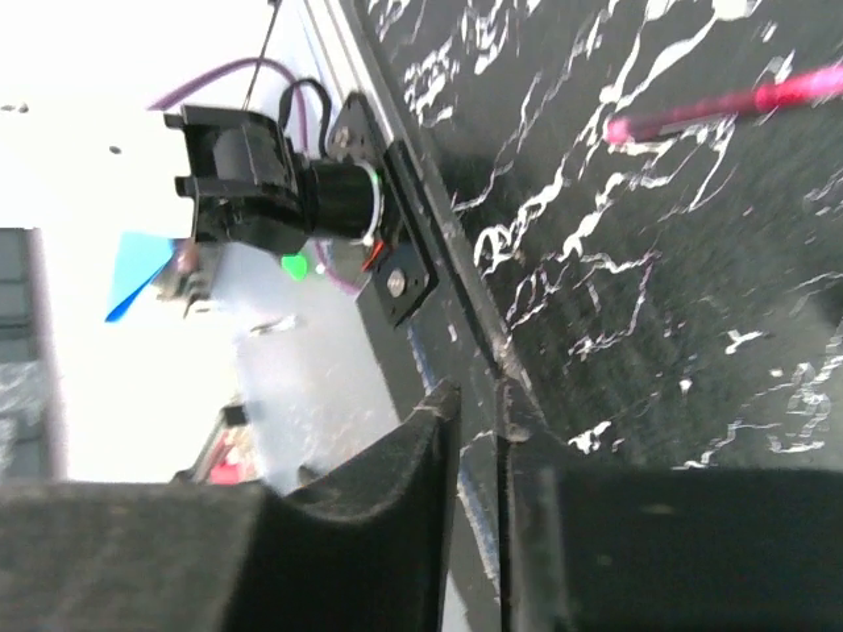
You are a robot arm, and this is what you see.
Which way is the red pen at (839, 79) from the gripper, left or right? Right
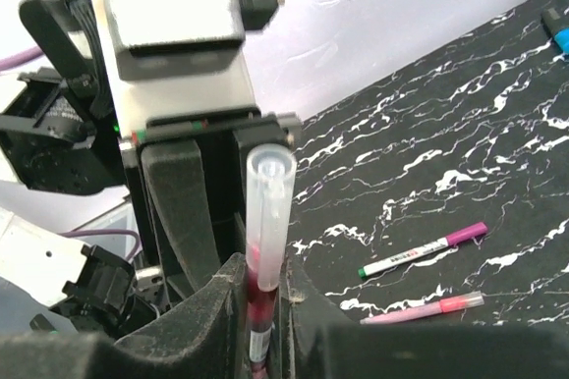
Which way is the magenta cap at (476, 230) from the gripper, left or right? Right
